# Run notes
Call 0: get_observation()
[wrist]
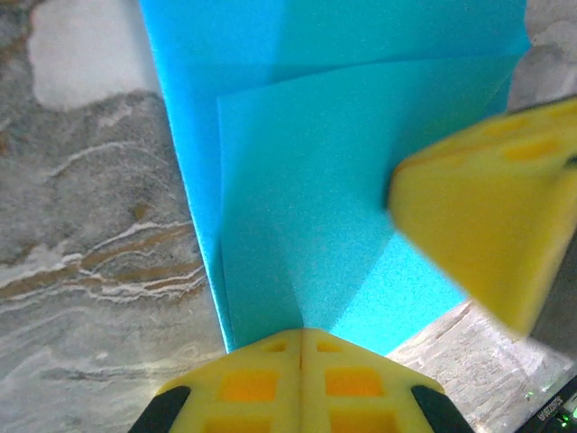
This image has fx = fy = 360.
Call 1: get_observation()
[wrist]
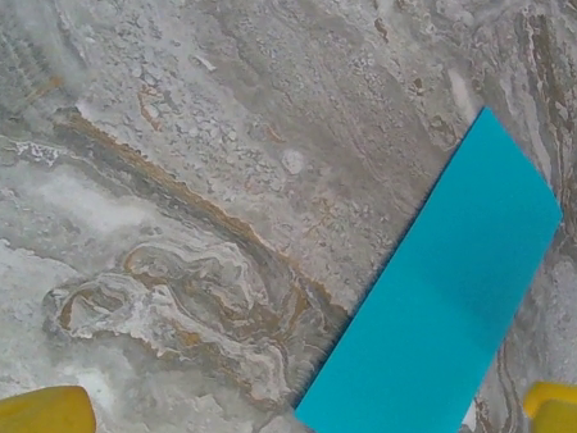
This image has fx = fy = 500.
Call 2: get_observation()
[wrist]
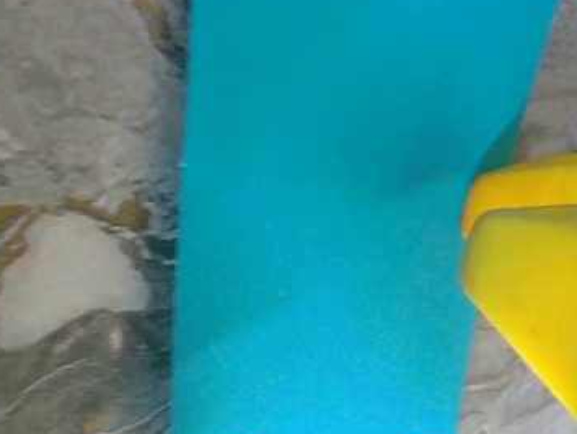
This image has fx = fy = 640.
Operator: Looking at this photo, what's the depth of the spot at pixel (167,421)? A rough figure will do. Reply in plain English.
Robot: The distance from the camera to the spot at pixel (167,421) is 4 inches.
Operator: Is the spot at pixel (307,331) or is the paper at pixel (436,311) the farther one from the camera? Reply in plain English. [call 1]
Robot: Seen from the camera, of the spot at pixel (307,331) and the paper at pixel (436,311) the further one is the paper at pixel (436,311).
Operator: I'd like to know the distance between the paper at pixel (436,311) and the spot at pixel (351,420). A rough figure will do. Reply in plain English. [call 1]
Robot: Taking depth into account, the paper at pixel (436,311) and the spot at pixel (351,420) are 3 inches apart.
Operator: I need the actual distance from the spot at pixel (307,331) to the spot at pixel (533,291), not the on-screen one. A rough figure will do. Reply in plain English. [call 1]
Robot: Straight-line distance, the spot at pixel (307,331) to the spot at pixel (533,291): 7 inches.
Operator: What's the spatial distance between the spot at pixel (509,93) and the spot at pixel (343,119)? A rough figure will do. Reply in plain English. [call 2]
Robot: The distance separating the spot at pixel (509,93) and the spot at pixel (343,119) is roughly 2 inches.
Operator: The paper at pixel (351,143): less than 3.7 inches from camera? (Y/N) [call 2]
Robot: N
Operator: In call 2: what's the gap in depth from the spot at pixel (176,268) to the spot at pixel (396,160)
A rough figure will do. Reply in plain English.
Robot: The depth gap between the spot at pixel (176,268) and the farther spot at pixel (396,160) is 1 inch.
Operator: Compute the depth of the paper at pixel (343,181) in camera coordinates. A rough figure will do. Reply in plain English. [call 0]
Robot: The depth of the paper at pixel (343,181) is 3 inches.
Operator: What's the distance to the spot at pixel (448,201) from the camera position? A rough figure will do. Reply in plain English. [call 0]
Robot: The distance from the camera to the spot at pixel (448,201) is 3 inches.
